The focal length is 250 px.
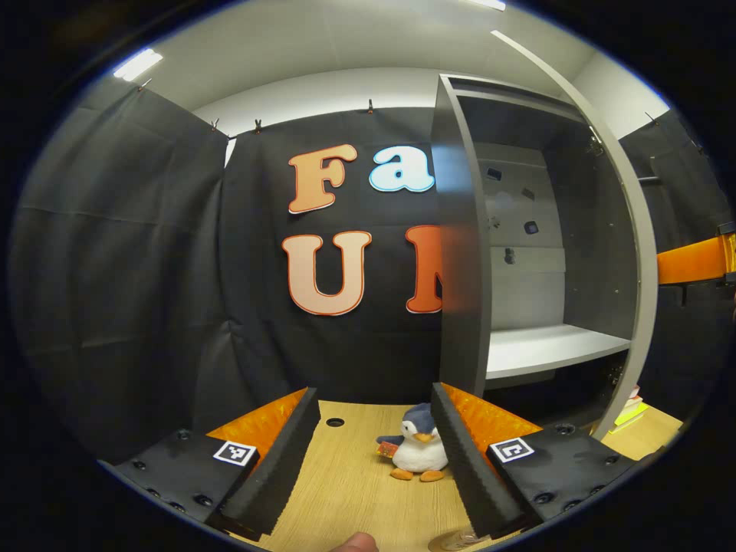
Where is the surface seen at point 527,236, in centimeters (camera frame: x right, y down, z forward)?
(43.1, -12.3, 55.8)

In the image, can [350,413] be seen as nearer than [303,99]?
Yes

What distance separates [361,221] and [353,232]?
5.1cm

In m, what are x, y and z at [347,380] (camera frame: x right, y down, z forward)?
(-0.072, 0.416, 0.788)

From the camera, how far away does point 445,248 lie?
1.874ft

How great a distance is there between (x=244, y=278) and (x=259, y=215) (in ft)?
0.926

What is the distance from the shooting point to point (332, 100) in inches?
35.15

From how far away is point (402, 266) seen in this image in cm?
77.3

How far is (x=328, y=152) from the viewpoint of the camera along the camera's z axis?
86.6 centimetres

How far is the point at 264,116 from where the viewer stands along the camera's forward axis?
909mm

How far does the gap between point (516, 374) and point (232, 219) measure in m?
1.024

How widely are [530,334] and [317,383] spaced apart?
0.709 metres

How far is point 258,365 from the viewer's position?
813 mm

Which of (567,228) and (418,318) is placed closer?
(567,228)

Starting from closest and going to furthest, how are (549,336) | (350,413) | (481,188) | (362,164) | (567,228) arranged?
(481,188), (549,336), (567,228), (350,413), (362,164)

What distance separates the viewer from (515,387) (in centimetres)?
51.1

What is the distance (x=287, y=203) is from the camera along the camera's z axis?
33.99 inches

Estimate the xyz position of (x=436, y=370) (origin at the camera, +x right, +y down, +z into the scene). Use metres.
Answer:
(0.227, 0.356, 0.735)

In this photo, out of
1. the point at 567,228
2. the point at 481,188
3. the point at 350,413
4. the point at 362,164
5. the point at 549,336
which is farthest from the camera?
the point at 362,164

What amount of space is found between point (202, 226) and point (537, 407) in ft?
3.987

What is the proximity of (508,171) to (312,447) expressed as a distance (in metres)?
1.034

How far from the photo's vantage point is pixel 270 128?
2.951 ft

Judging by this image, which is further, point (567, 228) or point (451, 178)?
point (567, 228)
